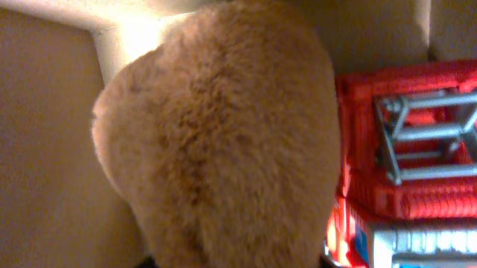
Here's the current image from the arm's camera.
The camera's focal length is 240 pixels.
Query: Numbering them 1 and 2 from the left in this photo, which gets number 1, the red toy truck located at [403, 222] or the brown plush toy located at [216, 132]?
Result: the brown plush toy
Query: If a push sent the brown plush toy located at [216, 132] sliding away from the red toy truck located at [403, 222], which direction would it head from the camera's viewpoint, right or left?
Result: left
Query: Discarding the one that sits higher in the picture, which of the red toy truck located at [403, 222] or the brown plush toy located at [216, 132] is kept?
Result: the red toy truck
